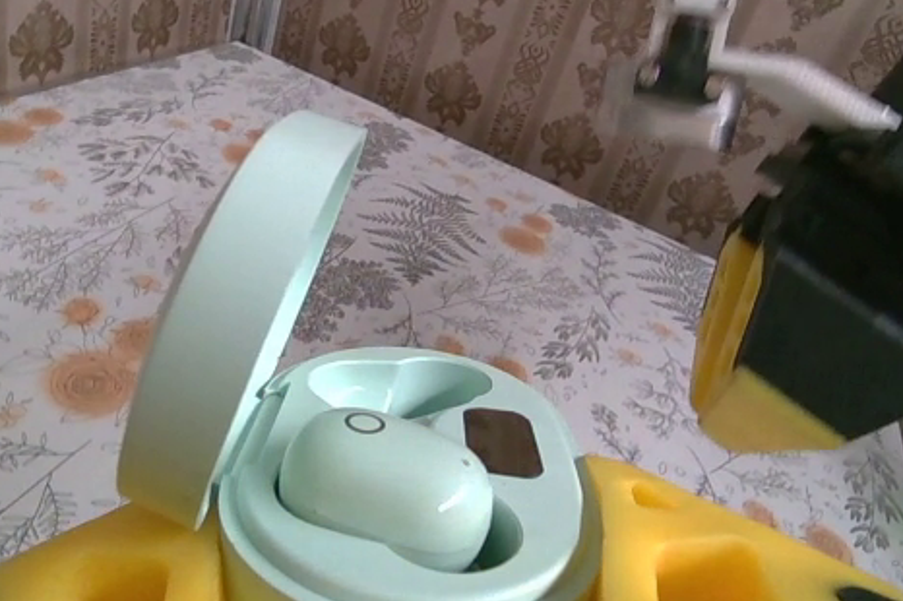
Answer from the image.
1. The lid would vanish from the frame earliest under a pan in which direction, left or right?
1: left
2: right
2
2. Would the lid survive a crop that discards the left half of the image?
1: yes
2: no
2
